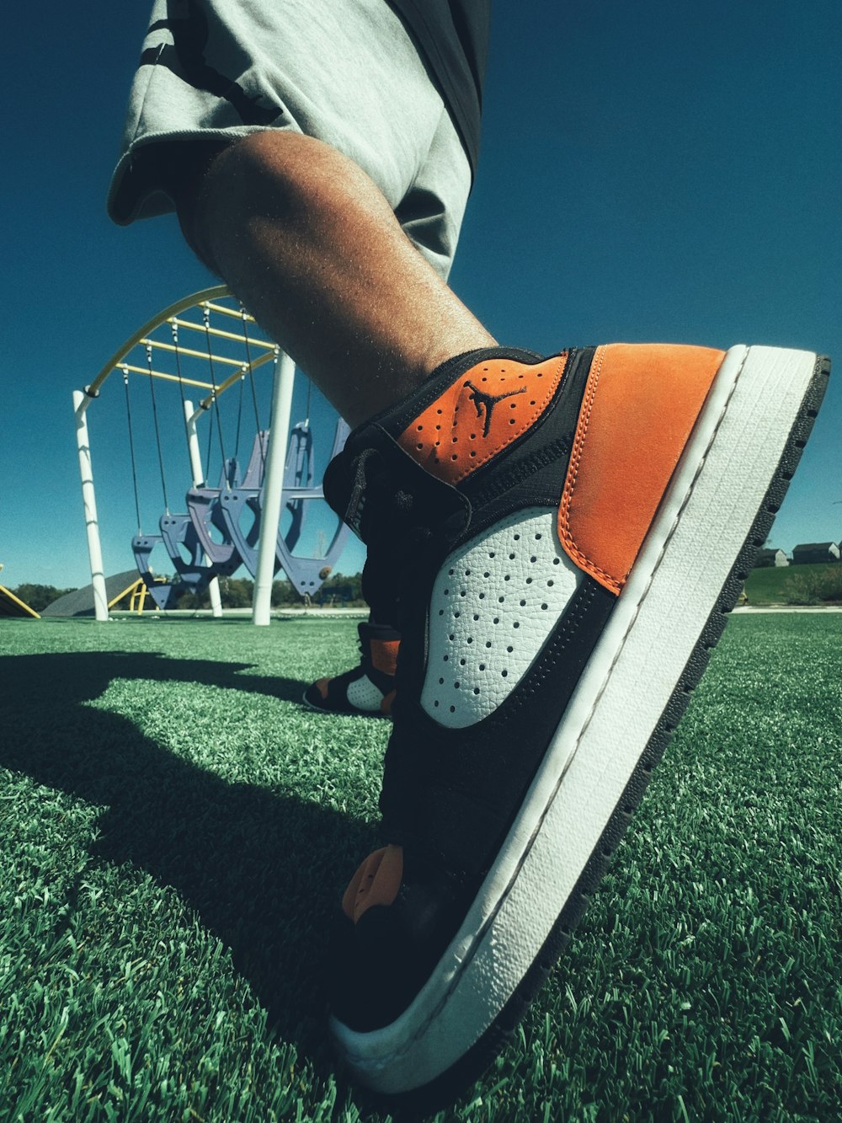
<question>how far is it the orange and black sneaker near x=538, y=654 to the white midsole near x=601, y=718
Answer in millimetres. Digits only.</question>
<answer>32</answer>
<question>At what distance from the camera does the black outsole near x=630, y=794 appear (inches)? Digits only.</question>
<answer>8.9</answer>
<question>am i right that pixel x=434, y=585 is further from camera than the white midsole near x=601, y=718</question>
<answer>yes</answer>
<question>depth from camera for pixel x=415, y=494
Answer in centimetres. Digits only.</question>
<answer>28.4</answer>
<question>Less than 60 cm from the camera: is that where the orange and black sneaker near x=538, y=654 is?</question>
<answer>yes</answer>
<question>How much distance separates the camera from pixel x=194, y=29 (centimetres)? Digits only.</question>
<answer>34.8</answer>
